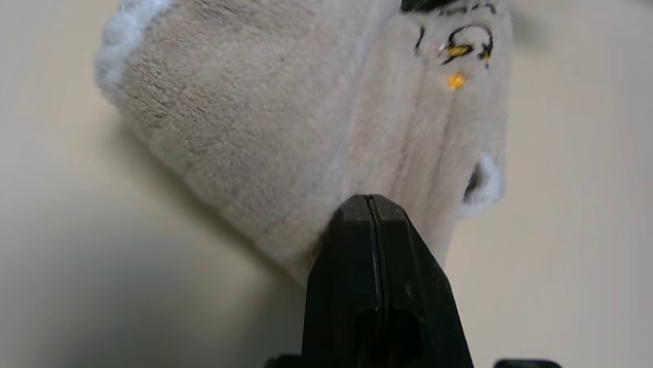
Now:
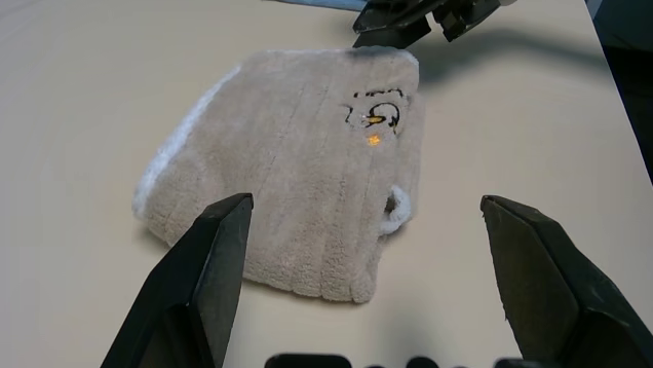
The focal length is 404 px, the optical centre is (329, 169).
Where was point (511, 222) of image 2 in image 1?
on the gripper
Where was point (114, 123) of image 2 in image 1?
out of view
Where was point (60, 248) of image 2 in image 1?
out of view
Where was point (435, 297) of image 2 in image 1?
[510, 335]
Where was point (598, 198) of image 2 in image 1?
out of view
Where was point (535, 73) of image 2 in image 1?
out of view
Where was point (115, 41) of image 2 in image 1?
out of view
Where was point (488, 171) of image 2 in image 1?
[579, 140]
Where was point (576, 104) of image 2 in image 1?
out of view
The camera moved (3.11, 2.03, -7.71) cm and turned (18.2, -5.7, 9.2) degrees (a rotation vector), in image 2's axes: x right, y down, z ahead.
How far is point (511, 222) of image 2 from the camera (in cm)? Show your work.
In image 1: it moves with the camera, so can't triangulate
Estimated depth ≈ 10.1 cm
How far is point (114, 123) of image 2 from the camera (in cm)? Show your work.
In image 1: out of view, so can't triangulate
Estimated depth ≈ 25.9 cm
